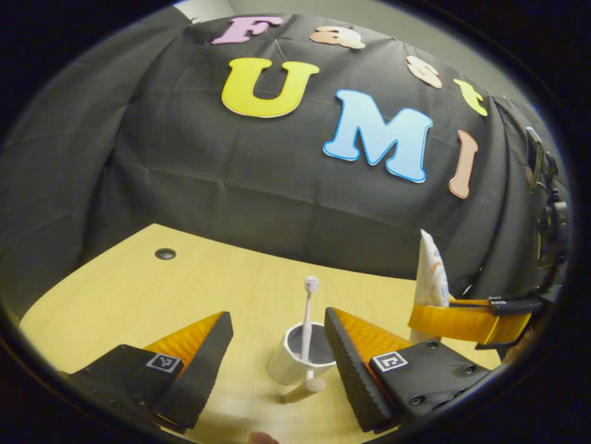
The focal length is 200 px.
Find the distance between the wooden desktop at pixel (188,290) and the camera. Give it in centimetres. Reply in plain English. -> From where the picture was taken, the wooden desktop at pixel (188,290) is about 34.8 centimeters away.
